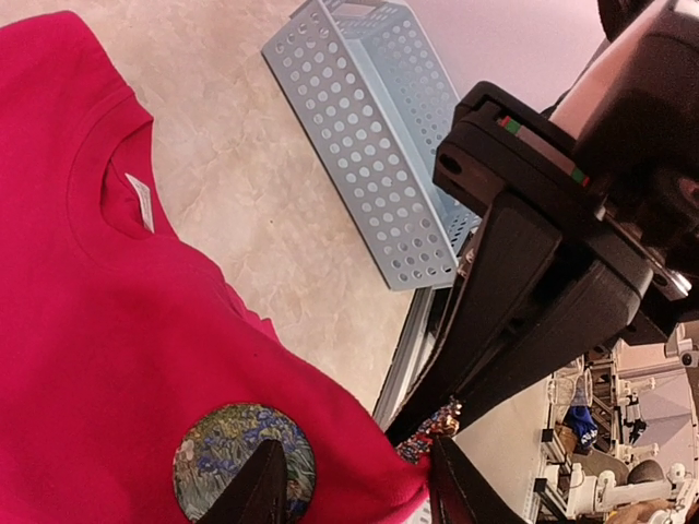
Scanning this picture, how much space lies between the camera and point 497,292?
92 mm

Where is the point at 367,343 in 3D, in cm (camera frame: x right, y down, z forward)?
(1.8, 7.5, 33.4)

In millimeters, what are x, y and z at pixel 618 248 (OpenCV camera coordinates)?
(71, -3, 83)

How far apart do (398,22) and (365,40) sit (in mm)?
50

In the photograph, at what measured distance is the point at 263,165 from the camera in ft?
0.94

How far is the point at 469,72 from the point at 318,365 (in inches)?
17.13

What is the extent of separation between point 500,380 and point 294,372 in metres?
0.06

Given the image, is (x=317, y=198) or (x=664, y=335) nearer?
(x=664, y=335)

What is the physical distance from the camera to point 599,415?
2546mm

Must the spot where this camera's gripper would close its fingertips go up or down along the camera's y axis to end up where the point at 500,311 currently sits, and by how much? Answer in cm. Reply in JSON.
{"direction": "up", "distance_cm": 3.9}

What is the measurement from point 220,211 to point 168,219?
4.0cm

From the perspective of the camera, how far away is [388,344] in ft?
1.17

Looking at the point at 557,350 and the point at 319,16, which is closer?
the point at 557,350

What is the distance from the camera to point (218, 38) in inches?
10.83

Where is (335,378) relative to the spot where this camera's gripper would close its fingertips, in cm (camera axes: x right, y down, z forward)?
(-1.0, 4.3, 20.2)

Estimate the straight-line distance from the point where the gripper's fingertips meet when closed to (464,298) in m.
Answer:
0.05

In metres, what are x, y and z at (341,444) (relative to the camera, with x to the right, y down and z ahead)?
(-0.002, 0.049, 0.093)

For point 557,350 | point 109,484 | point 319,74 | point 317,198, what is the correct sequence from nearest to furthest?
1. point 557,350
2. point 109,484
3. point 319,74
4. point 317,198

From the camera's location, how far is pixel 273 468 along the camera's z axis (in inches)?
3.39

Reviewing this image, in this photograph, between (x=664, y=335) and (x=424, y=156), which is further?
(x=424, y=156)

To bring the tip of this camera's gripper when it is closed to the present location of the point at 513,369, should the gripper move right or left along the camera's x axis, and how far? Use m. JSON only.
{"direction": "right", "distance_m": 0.043}

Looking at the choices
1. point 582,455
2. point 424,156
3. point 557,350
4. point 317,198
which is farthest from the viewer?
point 582,455

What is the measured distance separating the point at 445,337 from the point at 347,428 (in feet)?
0.12

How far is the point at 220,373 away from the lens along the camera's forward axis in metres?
0.12

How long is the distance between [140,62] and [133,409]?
224 millimetres

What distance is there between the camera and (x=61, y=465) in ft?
0.40

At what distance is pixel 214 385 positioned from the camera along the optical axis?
12.2 centimetres
